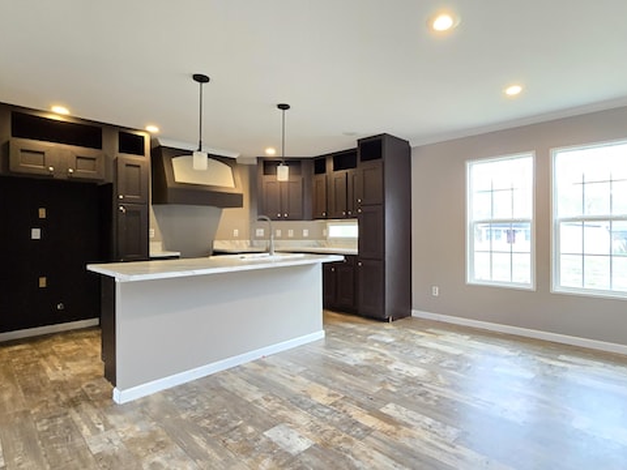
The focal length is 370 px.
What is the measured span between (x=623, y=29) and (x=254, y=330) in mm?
3580

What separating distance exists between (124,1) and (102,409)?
2.50 m

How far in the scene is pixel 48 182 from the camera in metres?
4.63

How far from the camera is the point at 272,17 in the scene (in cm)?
219

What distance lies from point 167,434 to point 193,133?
3620 mm

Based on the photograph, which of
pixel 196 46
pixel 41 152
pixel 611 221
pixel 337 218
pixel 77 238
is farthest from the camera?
pixel 337 218

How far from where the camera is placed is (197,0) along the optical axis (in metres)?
2.07

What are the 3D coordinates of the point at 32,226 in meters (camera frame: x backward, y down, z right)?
(-4.55, -0.10, -3.14)

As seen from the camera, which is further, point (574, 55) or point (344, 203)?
point (344, 203)

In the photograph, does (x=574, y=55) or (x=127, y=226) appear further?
(x=127, y=226)

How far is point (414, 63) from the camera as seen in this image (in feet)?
8.73

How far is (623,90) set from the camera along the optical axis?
2.99 meters

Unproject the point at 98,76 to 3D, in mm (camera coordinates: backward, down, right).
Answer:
(-3129, -1252, -1672)

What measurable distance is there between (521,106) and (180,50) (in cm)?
307

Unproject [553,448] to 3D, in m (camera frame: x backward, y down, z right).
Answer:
(-1.90, 1.17, 1.31)

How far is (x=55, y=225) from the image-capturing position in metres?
4.69

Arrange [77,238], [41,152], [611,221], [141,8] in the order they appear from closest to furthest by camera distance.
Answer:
1. [141,8]
2. [611,221]
3. [41,152]
4. [77,238]

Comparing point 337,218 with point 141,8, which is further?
point 337,218

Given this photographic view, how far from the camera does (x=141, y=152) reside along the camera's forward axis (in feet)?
15.7

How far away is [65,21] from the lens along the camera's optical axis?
7.69ft

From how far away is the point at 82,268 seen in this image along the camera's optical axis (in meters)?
4.85

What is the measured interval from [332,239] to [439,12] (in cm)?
447

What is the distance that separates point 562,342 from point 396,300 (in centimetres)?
192
